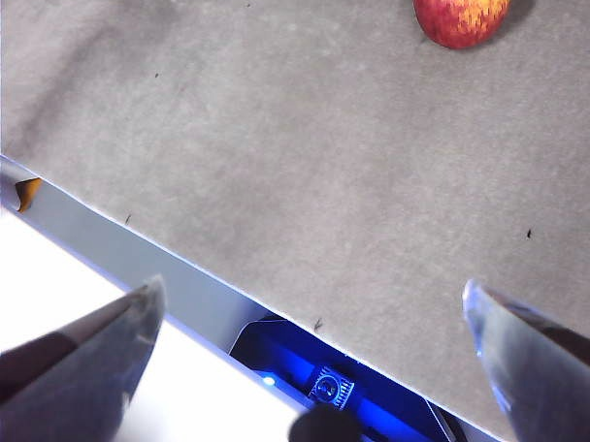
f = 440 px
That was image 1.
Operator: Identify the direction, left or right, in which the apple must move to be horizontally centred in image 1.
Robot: left
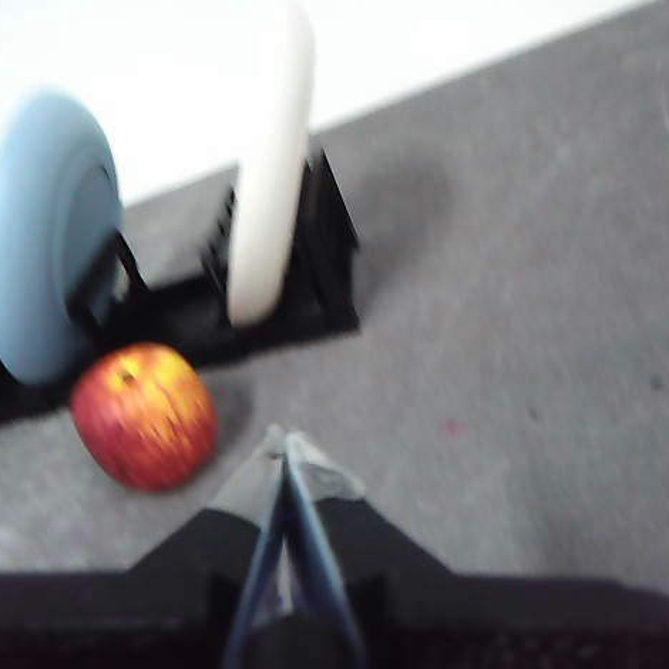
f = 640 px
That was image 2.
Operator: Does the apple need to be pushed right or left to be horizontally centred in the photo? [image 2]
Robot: right
